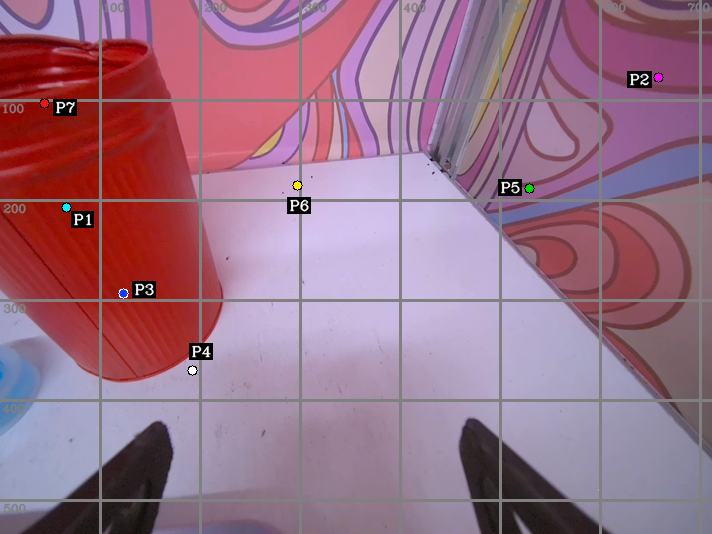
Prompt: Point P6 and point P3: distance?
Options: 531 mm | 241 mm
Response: 241 mm

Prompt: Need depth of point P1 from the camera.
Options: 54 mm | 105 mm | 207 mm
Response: 105 mm

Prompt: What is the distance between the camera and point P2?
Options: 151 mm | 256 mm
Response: 256 mm

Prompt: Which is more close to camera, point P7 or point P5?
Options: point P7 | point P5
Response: point P7

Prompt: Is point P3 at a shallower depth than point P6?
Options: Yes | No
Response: Yes

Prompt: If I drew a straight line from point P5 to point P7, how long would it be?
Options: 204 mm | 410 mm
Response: 410 mm

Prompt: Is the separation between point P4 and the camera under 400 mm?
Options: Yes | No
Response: Yes

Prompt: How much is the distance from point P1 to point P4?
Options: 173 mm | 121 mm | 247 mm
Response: 121 mm

